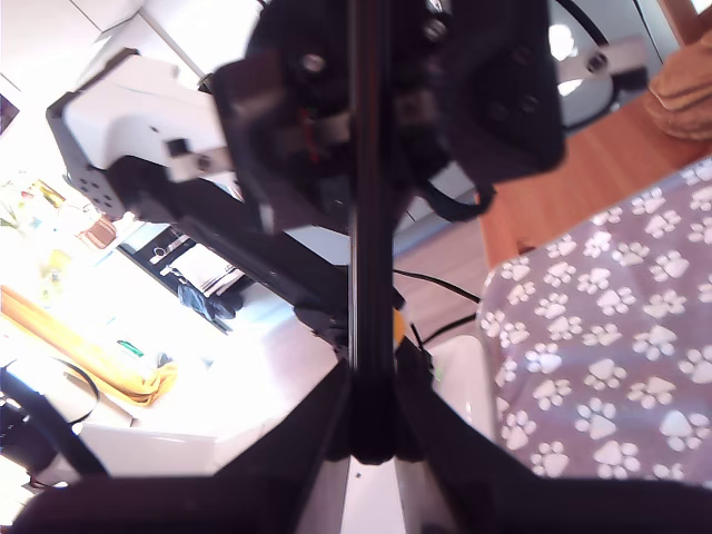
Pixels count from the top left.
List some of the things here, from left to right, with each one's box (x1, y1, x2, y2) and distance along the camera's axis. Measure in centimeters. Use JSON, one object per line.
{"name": "yellow cloth", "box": [0, 286, 178, 406], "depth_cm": 272.8}
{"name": "paw print blanket", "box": [479, 158, 712, 487], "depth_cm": 44.8}
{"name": "wooden cabinet", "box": [481, 95, 712, 267], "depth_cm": 61.5}
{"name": "brown bag", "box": [643, 32, 712, 140], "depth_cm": 57.0}

